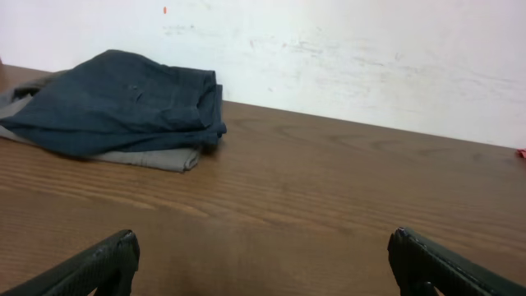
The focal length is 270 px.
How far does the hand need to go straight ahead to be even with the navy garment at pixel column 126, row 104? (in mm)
About 336 millimeters.
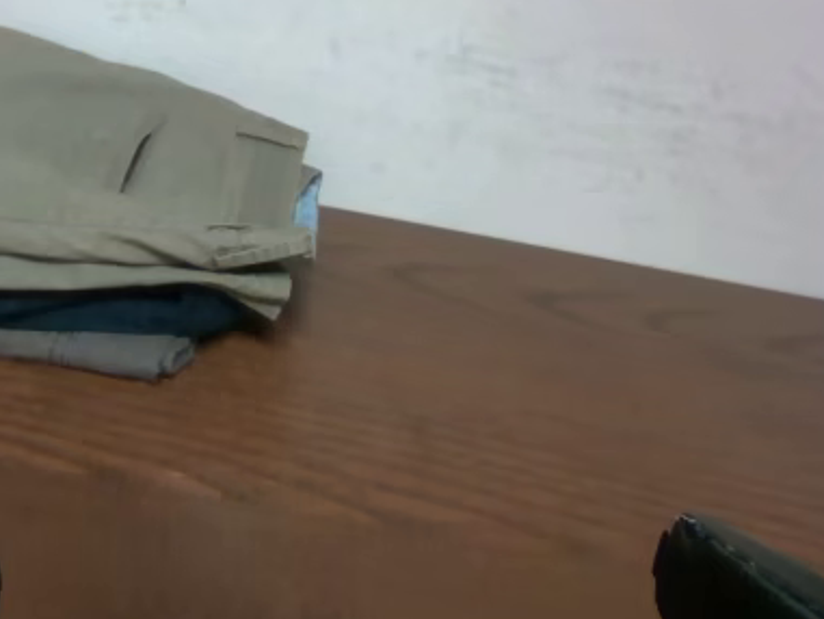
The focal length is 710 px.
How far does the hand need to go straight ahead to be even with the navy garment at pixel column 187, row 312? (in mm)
About 265 millimeters.
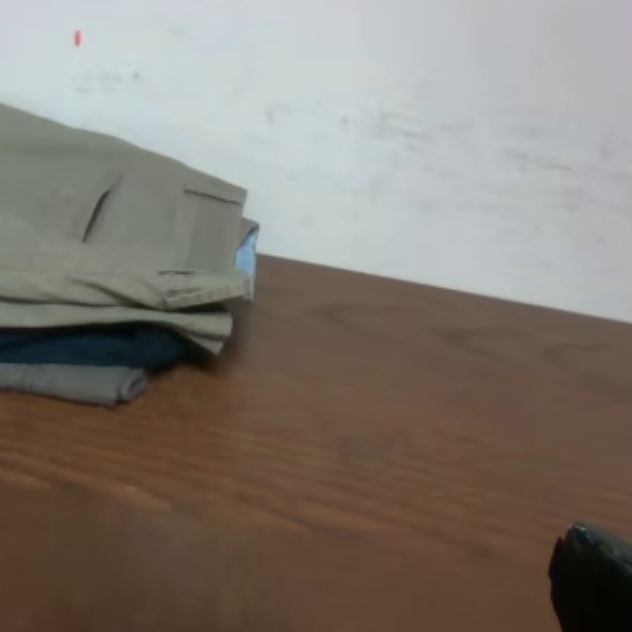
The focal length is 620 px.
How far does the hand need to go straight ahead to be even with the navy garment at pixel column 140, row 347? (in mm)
About 265 millimeters.
